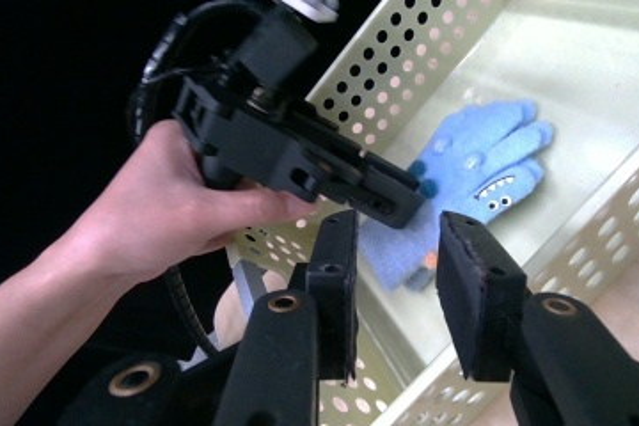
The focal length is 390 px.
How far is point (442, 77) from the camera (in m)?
0.307
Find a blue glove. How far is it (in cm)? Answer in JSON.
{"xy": [476, 169], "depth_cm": 22.9}
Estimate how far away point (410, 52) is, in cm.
28.5
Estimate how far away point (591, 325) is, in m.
0.061
